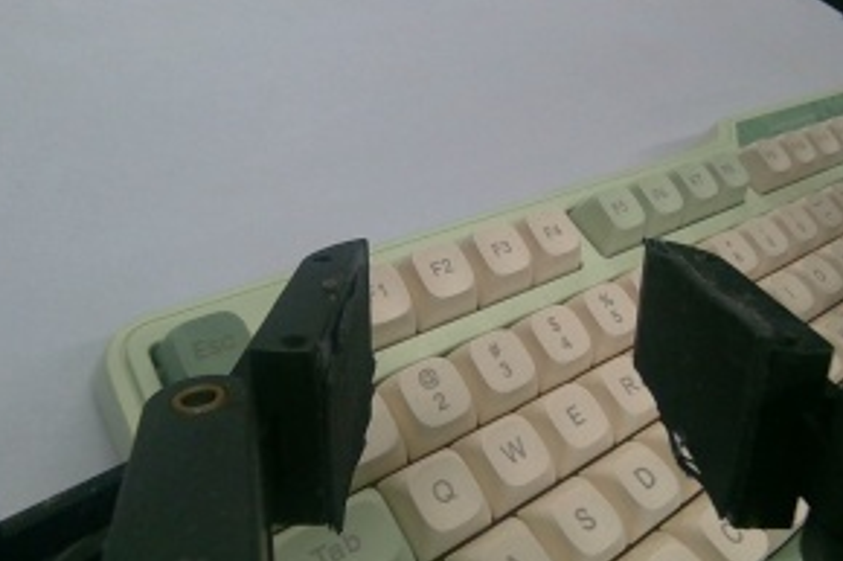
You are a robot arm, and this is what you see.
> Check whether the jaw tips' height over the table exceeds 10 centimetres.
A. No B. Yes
A
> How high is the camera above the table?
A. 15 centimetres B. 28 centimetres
A
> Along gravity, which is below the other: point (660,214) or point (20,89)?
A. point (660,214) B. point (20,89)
B
